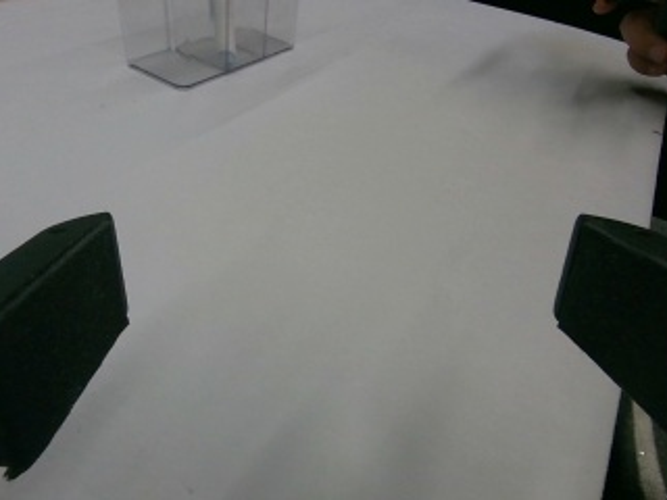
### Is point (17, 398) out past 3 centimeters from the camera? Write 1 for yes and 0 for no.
1

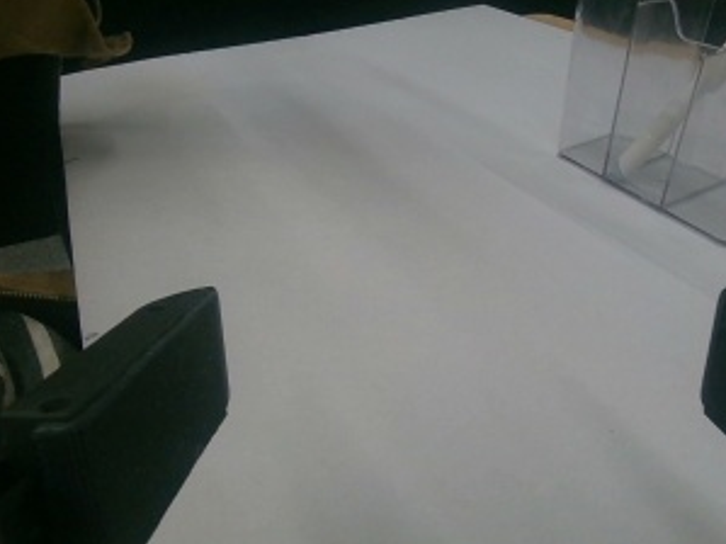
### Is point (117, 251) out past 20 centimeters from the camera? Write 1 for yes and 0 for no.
1

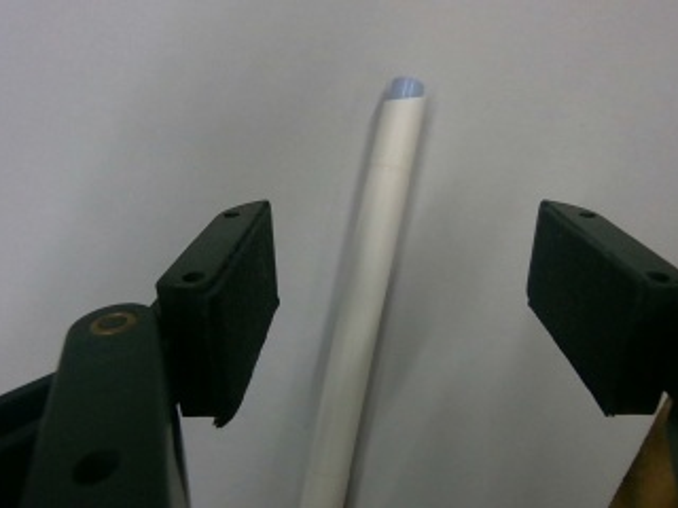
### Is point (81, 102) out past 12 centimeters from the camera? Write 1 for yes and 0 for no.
1

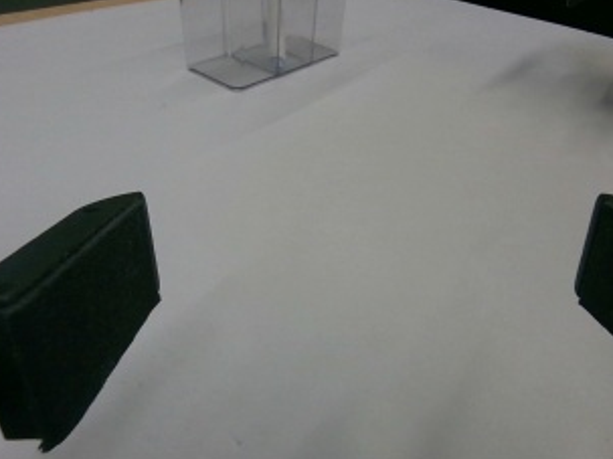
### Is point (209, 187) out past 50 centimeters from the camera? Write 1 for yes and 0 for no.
0

